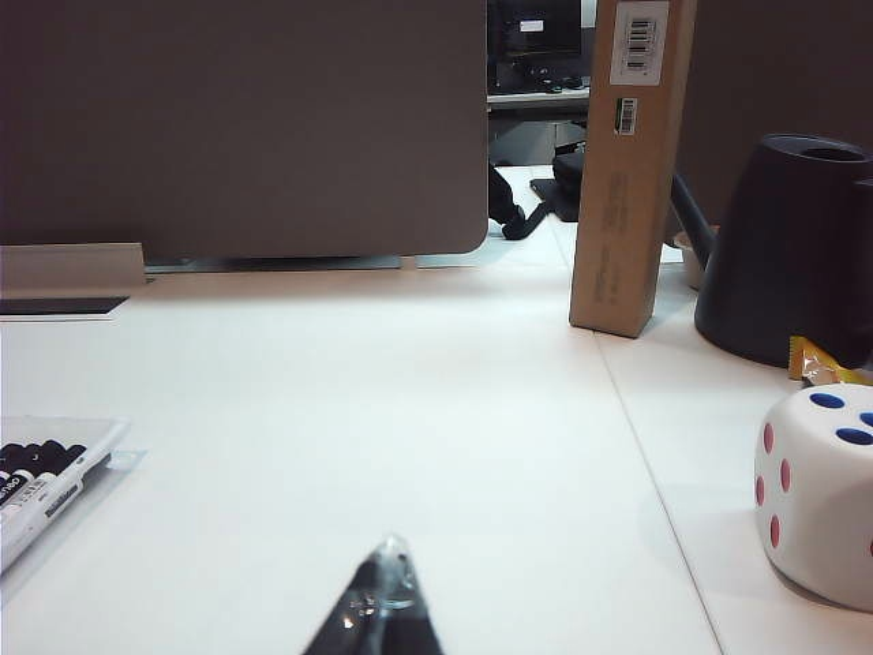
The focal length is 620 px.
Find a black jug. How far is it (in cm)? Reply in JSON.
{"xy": [789, 265], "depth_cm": 50.6}
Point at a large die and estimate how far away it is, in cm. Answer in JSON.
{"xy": [813, 460], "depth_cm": 28.1}
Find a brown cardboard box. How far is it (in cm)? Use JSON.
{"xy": [641, 37], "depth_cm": 49.8}
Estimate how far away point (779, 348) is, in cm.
52.4
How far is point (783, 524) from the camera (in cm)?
30.5
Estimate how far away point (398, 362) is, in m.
0.558
